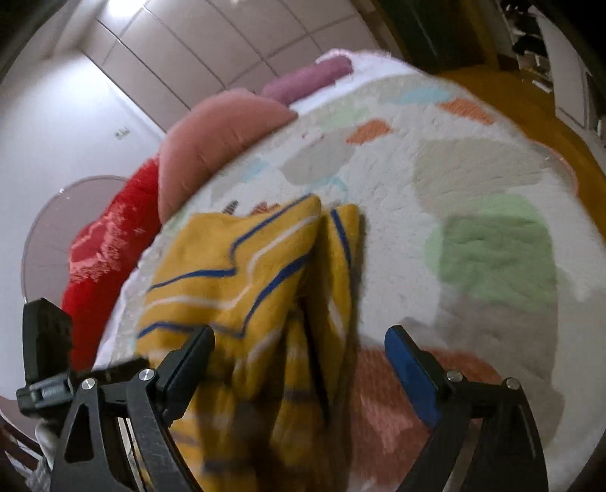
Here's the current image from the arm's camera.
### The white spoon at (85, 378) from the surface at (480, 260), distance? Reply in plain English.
There isn't a white spoon in this view.

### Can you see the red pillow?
yep

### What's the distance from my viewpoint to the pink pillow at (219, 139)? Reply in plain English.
The estimated depth of the pink pillow at (219, 139) from the camera is 18.1 inches.

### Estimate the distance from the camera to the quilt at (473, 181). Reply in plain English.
From the look of it, the quilt at (473, 181) is 5.3 inches from the camera.

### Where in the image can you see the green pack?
I can't find the green pack in this picture.

